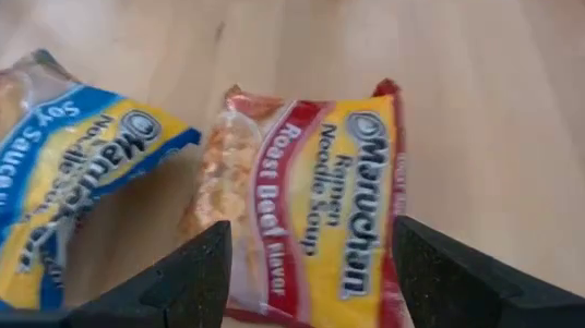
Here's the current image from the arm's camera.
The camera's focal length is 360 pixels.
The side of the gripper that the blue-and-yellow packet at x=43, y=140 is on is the left.
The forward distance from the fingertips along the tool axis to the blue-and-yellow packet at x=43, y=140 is 6.6 cm.
